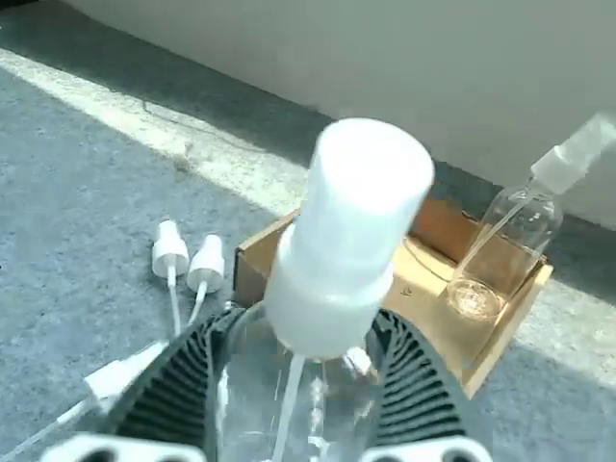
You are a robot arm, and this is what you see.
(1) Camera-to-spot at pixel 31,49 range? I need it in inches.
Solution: 20.0 inches or so.
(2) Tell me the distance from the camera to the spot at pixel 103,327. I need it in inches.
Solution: The depth is 10.2 inches.
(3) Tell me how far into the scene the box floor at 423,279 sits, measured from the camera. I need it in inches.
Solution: Approximately 12.8 inches.
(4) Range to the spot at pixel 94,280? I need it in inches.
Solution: Roughly 11.1 inches.
